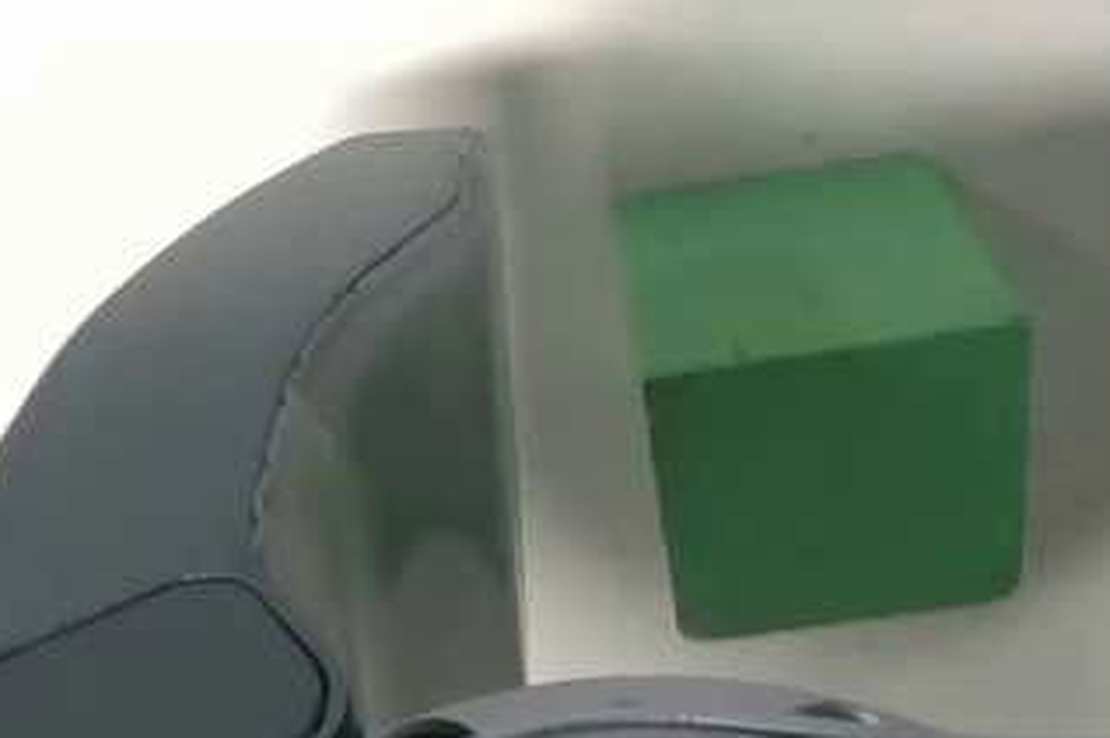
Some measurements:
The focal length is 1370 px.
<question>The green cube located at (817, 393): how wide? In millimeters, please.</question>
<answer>The real-world width of the green cube located at (817, 393) is close to 40 mm.</answer>
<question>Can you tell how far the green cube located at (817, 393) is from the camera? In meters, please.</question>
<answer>The estimated depth of the green cube located at (817, 393) from the camera is 0.142 m.</answer>
